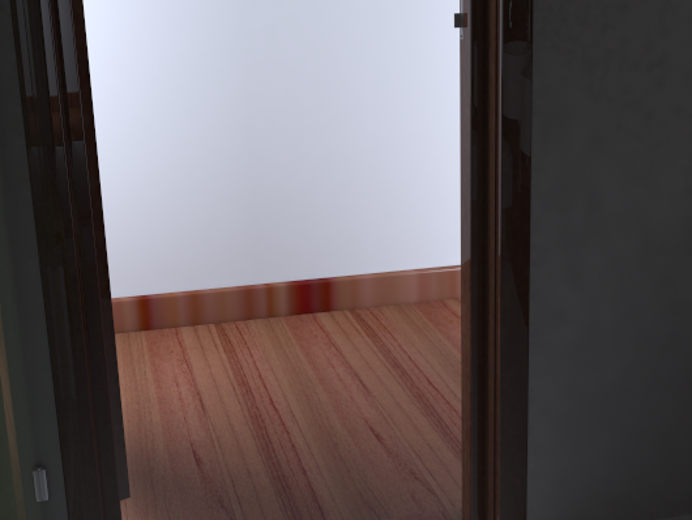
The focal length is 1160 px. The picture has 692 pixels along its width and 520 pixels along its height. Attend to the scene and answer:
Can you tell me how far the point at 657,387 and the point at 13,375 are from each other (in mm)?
1248

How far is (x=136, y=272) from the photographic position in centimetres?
361

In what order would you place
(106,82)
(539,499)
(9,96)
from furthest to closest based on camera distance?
(106,82) > (539,499) > (9,96)

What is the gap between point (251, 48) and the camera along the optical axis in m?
3.51

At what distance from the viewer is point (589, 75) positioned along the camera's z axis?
2.08 metres

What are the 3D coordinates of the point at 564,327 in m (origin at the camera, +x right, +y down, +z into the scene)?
(0.42, 0.13, 2.20)

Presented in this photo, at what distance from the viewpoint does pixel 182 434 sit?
2871 mm

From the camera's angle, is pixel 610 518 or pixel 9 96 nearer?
pixel 9 96

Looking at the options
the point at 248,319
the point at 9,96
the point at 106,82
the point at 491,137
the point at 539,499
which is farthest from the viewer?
the point at 248,319

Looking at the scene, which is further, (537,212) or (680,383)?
(680,383)

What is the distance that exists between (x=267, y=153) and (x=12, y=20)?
1783 mm

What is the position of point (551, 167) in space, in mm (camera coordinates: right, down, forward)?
(377, -169, 2106)

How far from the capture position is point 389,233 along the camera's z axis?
3.76 metres

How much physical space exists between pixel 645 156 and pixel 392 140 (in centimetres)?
160

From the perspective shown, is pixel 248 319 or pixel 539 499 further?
pixel 248 319

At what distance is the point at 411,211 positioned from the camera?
3.75 m

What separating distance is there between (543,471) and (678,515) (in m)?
0.34

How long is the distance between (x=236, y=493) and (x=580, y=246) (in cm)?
95

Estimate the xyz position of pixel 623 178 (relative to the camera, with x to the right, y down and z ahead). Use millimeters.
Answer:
(520, -153, 2144)

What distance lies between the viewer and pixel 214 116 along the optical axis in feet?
11.6

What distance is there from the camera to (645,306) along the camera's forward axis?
2.23 m

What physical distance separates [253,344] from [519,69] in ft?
5.45

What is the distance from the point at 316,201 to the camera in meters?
3.68
